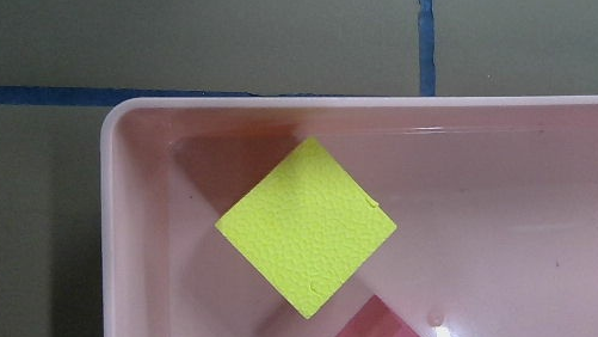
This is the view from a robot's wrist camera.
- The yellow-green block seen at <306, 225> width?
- 6.0 cm
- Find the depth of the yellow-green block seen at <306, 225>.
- 26.2 cm
